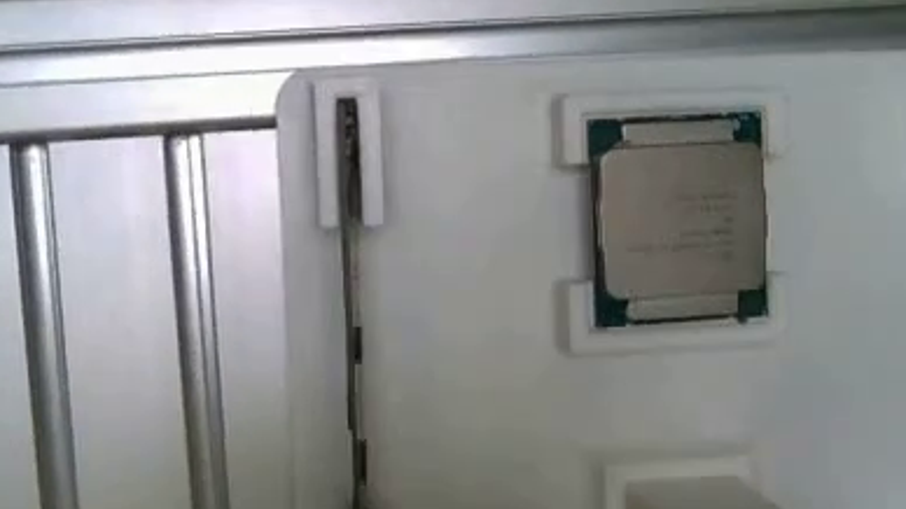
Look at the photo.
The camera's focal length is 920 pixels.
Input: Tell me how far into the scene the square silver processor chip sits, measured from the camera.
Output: 22.8 cm
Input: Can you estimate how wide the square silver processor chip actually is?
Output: 4.2 cm
